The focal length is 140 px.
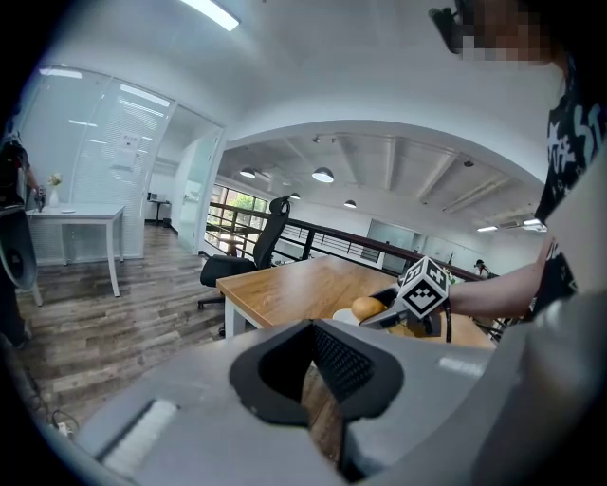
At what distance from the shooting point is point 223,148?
2118 millimetres

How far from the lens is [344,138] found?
10.406ft

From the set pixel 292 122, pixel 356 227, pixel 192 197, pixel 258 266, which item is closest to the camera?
pixel 258 266

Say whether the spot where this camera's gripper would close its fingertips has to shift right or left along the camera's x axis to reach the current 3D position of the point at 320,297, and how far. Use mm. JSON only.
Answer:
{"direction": "right", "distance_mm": 41}

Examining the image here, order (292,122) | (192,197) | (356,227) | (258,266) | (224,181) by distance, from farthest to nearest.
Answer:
(356,227) > (224,181) > (192,197) > (292,122) > (258,266)

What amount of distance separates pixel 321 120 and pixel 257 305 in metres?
1.827

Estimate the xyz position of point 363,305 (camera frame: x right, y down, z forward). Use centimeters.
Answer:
(14.1, 14.8, 32.0)

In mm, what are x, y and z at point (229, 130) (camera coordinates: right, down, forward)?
(-1413, -2104, 2040)

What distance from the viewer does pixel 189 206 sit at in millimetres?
2364

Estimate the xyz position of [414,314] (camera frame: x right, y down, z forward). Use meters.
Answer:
(0.217, 0.140, 0.228)

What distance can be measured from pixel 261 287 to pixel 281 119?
2.157m

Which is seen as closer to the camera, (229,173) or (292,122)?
(292,122)

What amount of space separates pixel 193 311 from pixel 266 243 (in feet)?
3.129

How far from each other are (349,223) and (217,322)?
5.840m

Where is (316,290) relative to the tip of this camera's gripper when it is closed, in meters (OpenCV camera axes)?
(0.031, 0.118, 0.403)

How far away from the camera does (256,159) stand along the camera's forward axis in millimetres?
5074

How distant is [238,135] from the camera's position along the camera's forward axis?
6.553 ft

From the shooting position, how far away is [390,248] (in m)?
1.139

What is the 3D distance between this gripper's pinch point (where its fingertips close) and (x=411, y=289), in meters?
0.209

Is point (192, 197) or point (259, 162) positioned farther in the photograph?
point (259, 162)

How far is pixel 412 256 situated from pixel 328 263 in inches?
29.22

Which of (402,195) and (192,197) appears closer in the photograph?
(192,197)

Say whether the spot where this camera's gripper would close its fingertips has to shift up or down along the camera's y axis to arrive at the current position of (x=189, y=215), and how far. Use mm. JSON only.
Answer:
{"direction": "up", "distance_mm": 619}

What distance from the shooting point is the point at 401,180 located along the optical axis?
4.425 meters

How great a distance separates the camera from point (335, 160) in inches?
169.85

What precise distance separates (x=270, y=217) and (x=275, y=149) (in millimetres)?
4315

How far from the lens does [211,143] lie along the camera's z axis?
2035 millimetres
